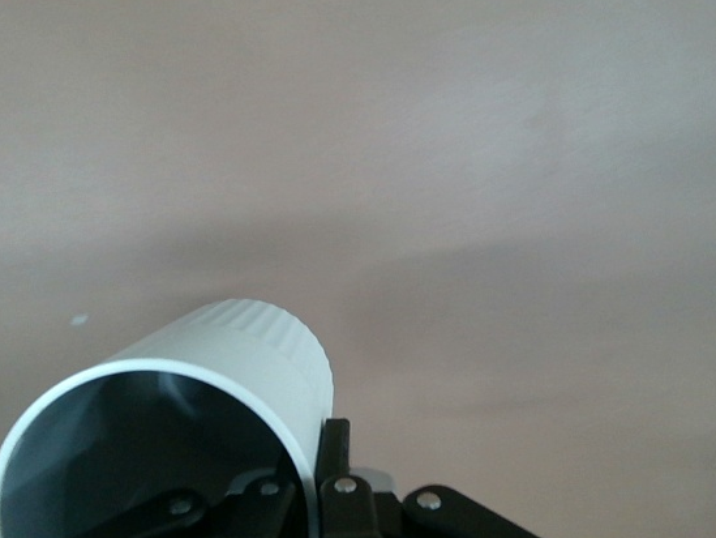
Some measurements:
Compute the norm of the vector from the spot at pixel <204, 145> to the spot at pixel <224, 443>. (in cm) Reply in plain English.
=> They're about 18.6cm apart.
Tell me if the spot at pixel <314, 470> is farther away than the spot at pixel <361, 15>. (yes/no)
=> no
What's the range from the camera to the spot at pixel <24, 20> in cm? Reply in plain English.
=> The spot at pixel <24, 20> sits about 30.0cm away.
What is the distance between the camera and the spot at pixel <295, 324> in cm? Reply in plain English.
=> Roughly 28.7cm from the viewpoint.
